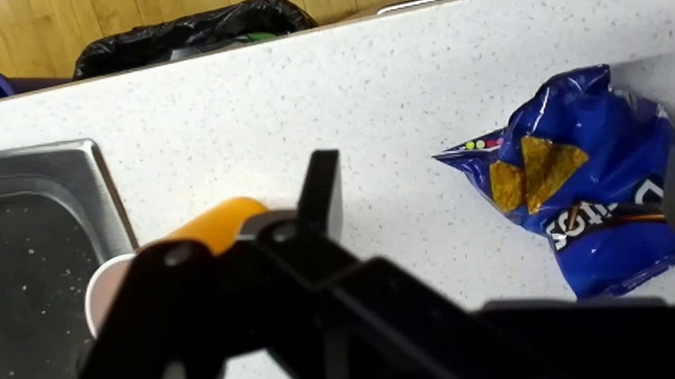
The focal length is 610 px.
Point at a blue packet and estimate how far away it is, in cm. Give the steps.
Location: (567, 169)
Edge pixels: (527, 101), (648, 279)
Size in pixels = √((648 − 527)² + (279 − 101)²) = 215 px
True size ≈ 12.1 cm
Depth = focal length × true size / size in pixels = 610 × 12.1 / 215 = 34.3 cm
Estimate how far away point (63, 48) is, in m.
1.545
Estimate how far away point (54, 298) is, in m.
0.535
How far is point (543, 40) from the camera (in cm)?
37.5
